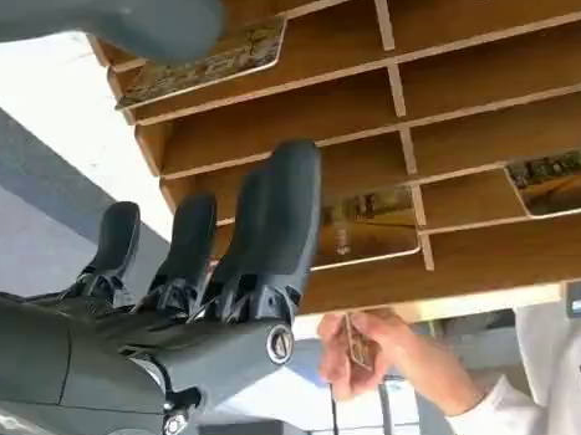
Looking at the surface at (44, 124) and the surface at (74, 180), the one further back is the surface at (74, 180).
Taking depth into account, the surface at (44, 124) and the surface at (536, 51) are 241 mm apart.
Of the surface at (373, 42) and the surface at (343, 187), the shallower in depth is the surface at (373, 42).
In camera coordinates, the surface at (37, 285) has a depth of 2257 mm.
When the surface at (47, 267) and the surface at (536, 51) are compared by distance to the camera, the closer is the surface at (536, 51).
